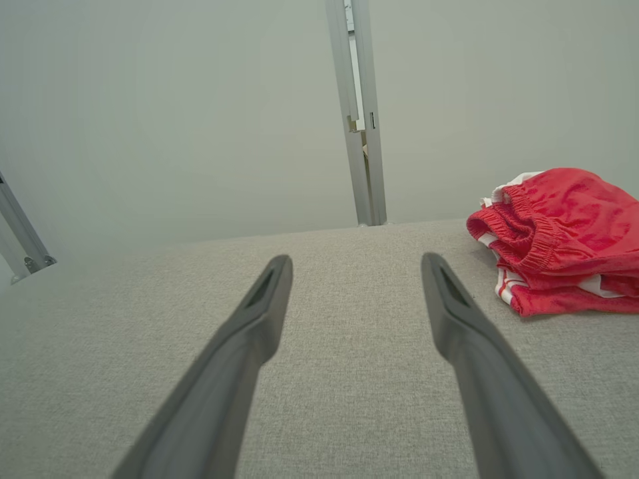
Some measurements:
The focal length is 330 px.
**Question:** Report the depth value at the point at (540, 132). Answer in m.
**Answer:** 0.650 m.

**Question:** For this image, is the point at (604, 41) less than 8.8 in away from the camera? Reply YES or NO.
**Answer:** NO.

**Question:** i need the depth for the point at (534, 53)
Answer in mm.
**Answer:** 590 mm.

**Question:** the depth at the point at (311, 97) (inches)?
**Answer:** 27.9 in.

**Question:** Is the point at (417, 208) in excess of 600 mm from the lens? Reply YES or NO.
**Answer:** YES.

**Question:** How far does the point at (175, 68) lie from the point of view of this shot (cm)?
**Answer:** 73.2 cm.

